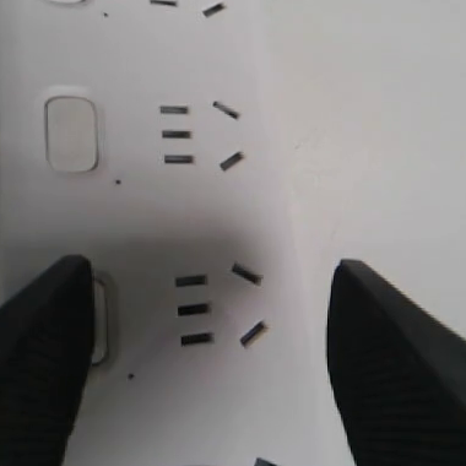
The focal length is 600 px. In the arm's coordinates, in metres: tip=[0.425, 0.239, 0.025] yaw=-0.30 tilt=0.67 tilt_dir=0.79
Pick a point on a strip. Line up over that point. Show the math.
Strip: at (168, 202)
Where the gripper would land: (176, 330)
Error right in the image ≈ -0.003 m
Error up in the image ≈ 0.029 m
Image right, in the arm's axes = (cos(yaw), sin(yaw)) = (cos(-0.30), sin(-0.30)) = (0.955, -0.296)
Image up, in the arm's axes = (-sin(yaw), cos(yaw)) = (0.296, 0.955)
Move = error right * image right + error up * image up = -0.003 * (0.955, -0.296) + 0.029 * (0.296, 0.955) = (0.006, 0.029) m
Goal = tip + move = (0.425, 0.239) + (0.006, 0.029) = (0.431, 0.268) m
Distance to move = sqrt(0.006^2 + 0.029^2) = 0.030 m
Lined up to begin with (within 0.02 m)? 0.030 >= 0.02, so no
